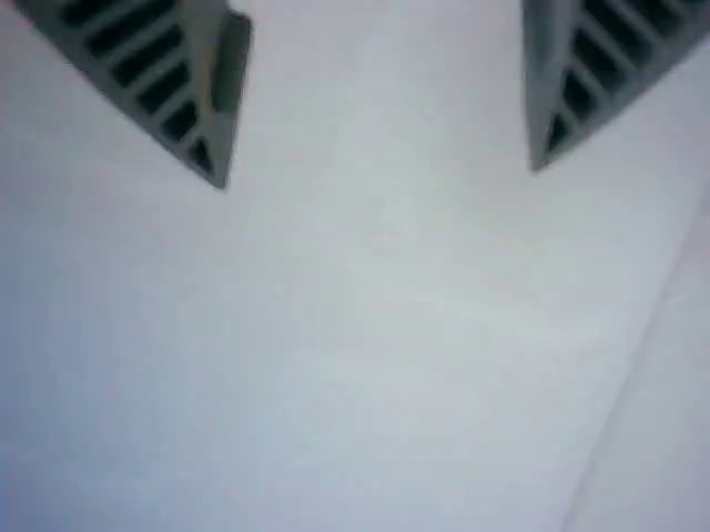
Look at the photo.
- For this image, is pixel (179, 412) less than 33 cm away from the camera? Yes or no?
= Yes
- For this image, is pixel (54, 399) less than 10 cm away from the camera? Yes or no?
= No
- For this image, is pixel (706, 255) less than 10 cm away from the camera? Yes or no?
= No
